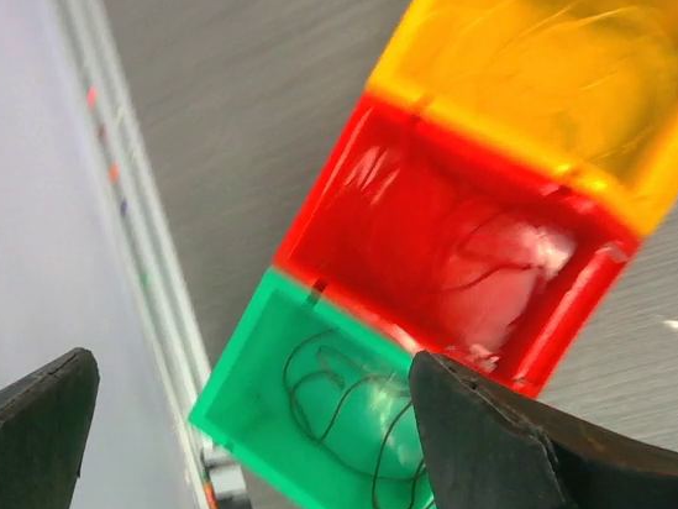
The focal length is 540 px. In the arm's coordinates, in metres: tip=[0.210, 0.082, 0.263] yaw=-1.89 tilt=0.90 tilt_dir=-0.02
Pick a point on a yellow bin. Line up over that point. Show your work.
Yellow bin: at (597, 84)
Where the gripper would land: (369, 319)
Error right in the picture ≈ 0.132 m
Error up in the picture ≈ 0.148 m
Picture right, in the arm's axes = (cos(yaw), sin(yaw)) = (cos(-1.89), sin(-1.89)) = (-0.314, -0.949)
Picture up, in the arm's axes = (-sin(yaw), cos(yaw)) = (0.949, -0.314)
Move = error right × picture right + error up × picture up = 0.132 × (-0.314, -0.949) + 0.148 × (0.949, -0.314) = (0.099, -0.172) m
Target = tip + move = (0.210, 0.082) + (0.099, -0.172) = (0.309, -0.090) m
Length of the move = √(0.099² + (-0.172)²) = 0.198 m
Lined up to begin with (within 0.02 m)? 0.198 ≥ 0.02, so no
